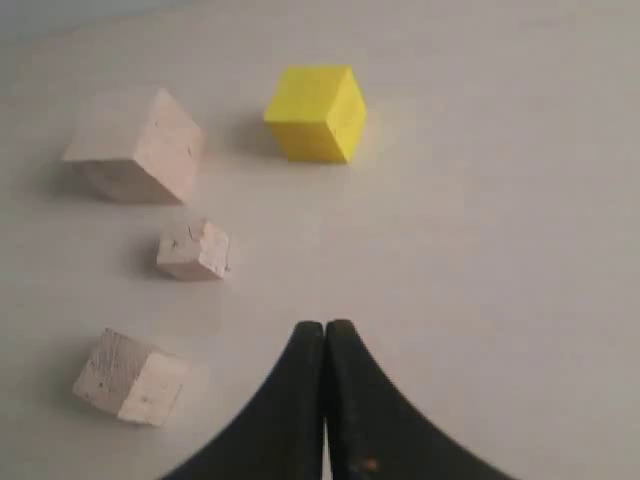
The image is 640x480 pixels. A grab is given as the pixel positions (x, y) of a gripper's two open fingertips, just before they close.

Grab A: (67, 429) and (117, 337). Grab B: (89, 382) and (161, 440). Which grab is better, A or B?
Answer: B

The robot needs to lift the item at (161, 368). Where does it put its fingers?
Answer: [[107, 439], [175, 326]]

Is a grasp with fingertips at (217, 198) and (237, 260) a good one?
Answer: No

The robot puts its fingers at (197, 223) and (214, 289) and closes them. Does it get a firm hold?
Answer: Yes

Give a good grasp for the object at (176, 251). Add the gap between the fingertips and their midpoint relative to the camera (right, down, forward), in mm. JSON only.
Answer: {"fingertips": [[175, 296], [229, 220]], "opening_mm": 76, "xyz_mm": [-97, 31, 414]}

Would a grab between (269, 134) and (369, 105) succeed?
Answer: Yes

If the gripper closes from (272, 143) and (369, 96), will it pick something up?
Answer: Yes

